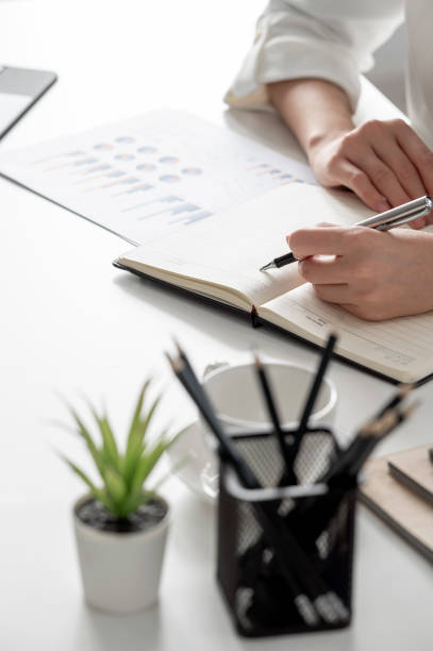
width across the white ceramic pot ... 2 inches.
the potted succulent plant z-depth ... 30 inches.
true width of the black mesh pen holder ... 3 inches.
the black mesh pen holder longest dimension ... 4 inches.
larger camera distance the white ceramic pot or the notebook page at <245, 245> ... The notebook page.
